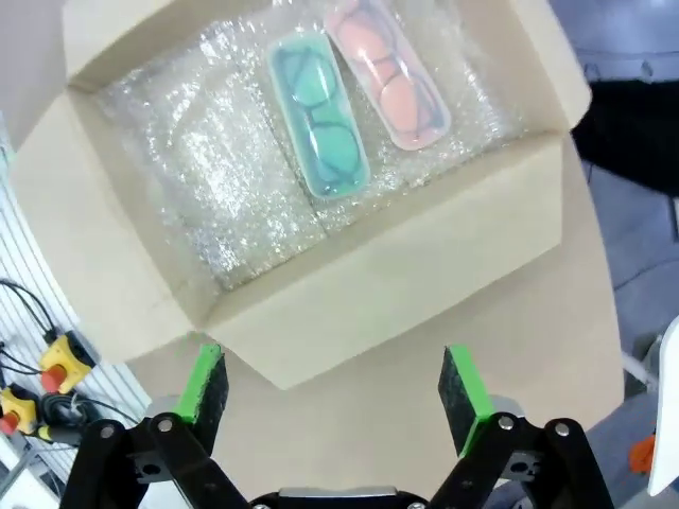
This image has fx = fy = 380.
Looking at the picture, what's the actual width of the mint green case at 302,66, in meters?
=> My estimate is 0.061 m.
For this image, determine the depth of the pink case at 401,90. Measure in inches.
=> Estimated at 13.3 in.
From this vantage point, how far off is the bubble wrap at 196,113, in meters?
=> Roughly 0.345 m.
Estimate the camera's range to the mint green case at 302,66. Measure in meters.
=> The camera is 0.333 m from the mint green case at 302,66.
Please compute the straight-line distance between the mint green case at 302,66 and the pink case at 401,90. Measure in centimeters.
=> The distance is about 9.8 cm.
